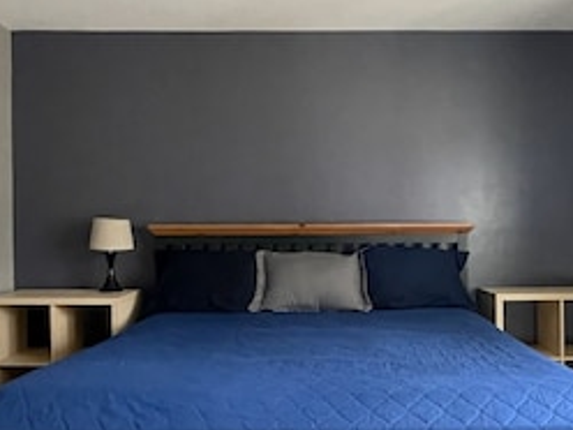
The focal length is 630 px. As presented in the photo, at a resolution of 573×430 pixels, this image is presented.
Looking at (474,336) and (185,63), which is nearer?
(474,336)

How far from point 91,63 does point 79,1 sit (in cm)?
56

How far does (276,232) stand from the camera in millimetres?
3665

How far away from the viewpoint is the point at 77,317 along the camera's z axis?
3.65 m

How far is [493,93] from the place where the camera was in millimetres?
3712

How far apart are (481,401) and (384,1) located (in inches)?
89.6

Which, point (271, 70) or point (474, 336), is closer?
point (474, 336)

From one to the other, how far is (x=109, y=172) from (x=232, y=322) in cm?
139

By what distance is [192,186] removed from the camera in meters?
3.82

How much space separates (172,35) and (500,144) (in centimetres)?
206

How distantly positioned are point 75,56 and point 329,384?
286cm

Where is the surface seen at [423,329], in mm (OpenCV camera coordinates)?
(614, 510, 2712)

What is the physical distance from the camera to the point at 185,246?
12.5 feet

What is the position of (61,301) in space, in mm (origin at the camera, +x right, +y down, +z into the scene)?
(-1185, 468, 3400)

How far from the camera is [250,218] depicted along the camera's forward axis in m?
3.78

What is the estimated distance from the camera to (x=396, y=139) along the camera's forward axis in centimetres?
373

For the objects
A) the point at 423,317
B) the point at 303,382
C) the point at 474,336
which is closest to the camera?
the point at 303,382

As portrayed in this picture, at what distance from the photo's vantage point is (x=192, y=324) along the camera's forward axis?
297cm

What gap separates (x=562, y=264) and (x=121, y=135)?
9.09 ft

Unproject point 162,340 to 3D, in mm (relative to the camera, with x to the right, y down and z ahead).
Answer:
(-497, 519, 2575)

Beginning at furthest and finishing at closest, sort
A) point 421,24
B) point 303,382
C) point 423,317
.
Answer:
point 421,24
point 423,317
point 303,382

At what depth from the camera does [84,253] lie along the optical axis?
3.84 metres
